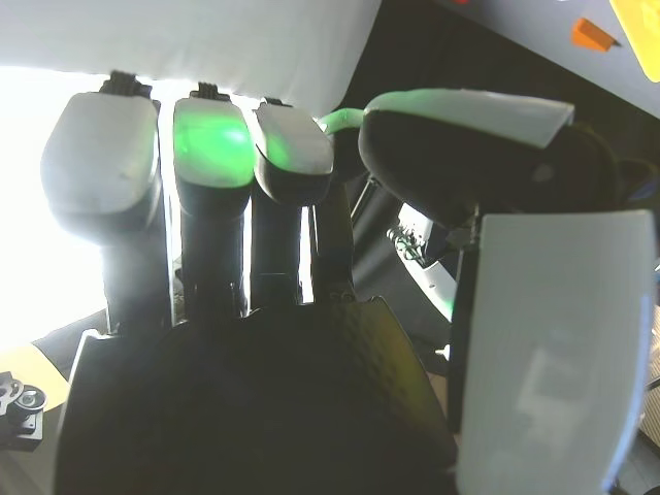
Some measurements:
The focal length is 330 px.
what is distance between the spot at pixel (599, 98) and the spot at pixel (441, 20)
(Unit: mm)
328
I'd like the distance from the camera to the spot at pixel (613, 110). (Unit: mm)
540
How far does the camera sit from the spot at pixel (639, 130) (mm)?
533
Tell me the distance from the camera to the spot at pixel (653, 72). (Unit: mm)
289
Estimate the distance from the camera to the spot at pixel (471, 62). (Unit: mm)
638
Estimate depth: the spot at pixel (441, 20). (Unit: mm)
627
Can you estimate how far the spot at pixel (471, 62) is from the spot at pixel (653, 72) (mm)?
414
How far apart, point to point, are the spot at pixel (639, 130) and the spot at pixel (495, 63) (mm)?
281
